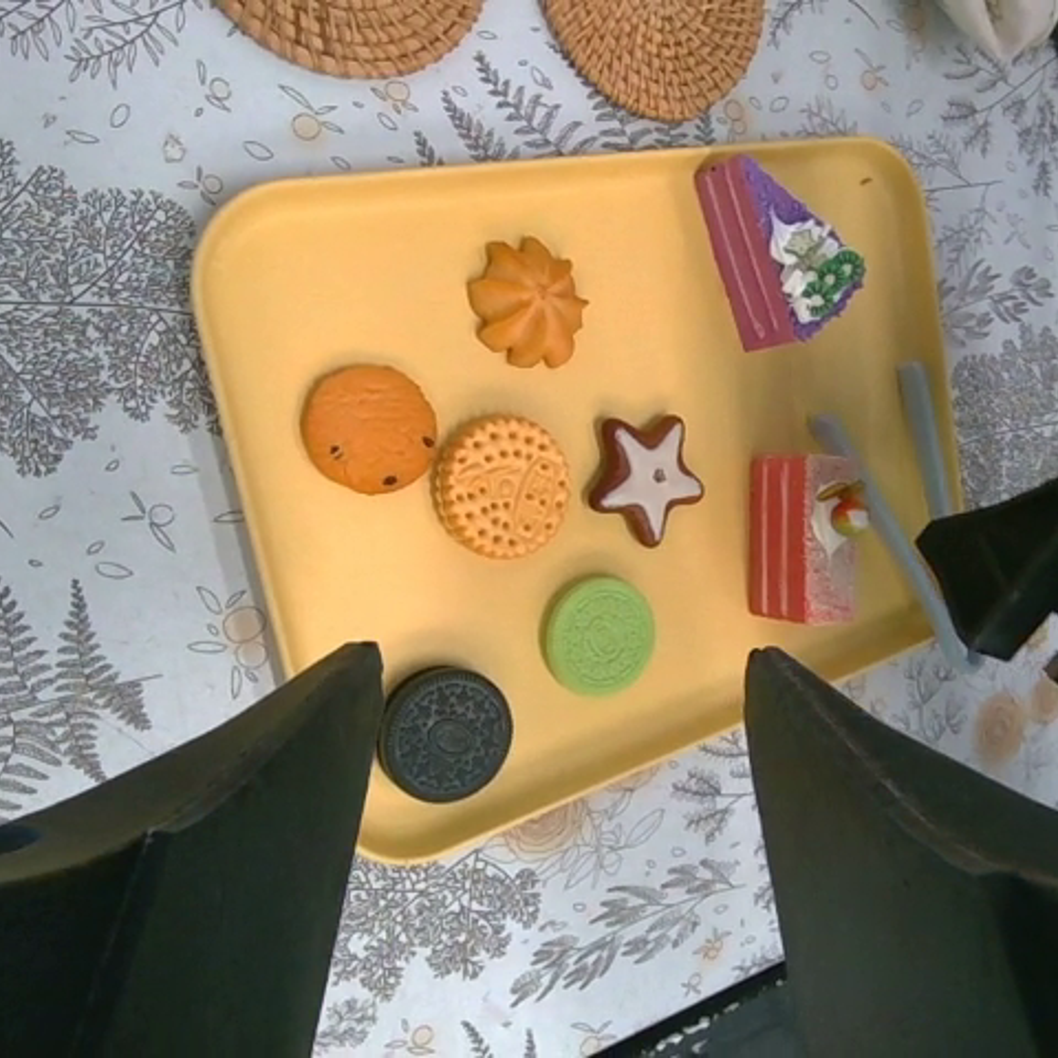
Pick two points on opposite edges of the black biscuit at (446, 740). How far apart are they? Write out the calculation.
Real size ≈ 4.6 cm
Edge pixels: (446, 666), (446, 803)
Apparent size = 803 − 666 = 137 px
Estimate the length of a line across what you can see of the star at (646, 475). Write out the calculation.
Real size ≈ 4.5 cm
Edge pixels: (646, 424), (646, 545)
Apparent size = 545 − 424 = 121 px
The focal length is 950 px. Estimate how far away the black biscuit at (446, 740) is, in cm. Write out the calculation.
Depth = focal length × real size ÷ apparent size = 950 × 4.6 ÷ 137 = 31.9 cm
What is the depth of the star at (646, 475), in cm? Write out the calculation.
Depth = focal length × real size ÷ apparent size = 950 × 4.5 ÷ 121 = 35.3 cm
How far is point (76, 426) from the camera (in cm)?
26.9
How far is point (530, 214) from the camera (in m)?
0.331
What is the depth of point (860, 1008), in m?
0.089
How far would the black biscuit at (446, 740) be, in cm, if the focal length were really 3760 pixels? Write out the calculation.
Depth = focal length × real size ÷ apparent size = 3760 × 4.6 ÷ 137 = 126.2 cm
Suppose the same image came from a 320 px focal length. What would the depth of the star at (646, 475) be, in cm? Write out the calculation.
Depth = focal length × real size ÷ apparent size = 320 × 4.5 ÷ 121 = 11.9 cm
